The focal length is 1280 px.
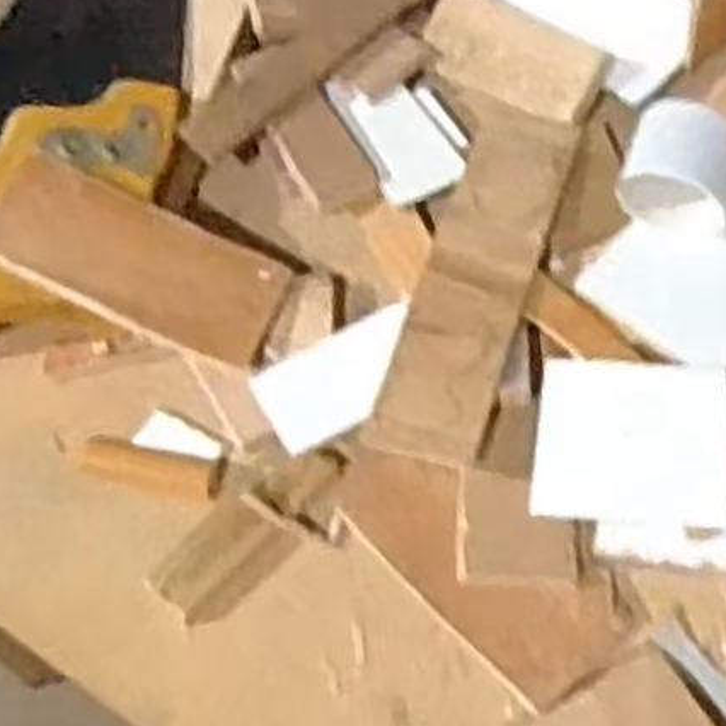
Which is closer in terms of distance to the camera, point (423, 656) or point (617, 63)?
point (423, 656)

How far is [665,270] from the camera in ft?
1.97

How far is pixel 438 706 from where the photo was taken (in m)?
0.53

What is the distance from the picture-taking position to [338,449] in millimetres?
582

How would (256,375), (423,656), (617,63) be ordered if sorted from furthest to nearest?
1. (617,63)
2. (256,375)
3. (423,656)

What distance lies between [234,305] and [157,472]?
0.09 metres

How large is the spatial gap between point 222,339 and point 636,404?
0.19 m

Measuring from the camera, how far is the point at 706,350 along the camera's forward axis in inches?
22.86

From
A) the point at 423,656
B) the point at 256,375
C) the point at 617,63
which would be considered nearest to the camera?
the point at 423,656

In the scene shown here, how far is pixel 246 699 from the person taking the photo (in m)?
0.54

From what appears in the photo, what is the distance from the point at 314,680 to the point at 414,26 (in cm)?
34.9

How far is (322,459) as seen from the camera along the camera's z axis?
0.58 meters

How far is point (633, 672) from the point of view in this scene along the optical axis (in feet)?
1.66

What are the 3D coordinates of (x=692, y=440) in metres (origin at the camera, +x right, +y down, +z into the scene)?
(0.143, 0.034, 0.547)

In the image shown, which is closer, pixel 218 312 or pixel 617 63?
pixel 218 312

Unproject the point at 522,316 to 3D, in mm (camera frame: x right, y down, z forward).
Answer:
(73, -22, 579)

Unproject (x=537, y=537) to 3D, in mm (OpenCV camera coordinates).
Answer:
(75, 74, 544)

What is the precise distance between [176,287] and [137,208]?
0.148 ft

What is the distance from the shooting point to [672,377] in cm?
56.4

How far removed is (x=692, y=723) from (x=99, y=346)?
323mm

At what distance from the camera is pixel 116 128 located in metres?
0.64

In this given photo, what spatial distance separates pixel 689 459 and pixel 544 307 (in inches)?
3.81

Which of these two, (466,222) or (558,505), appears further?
(466,222)
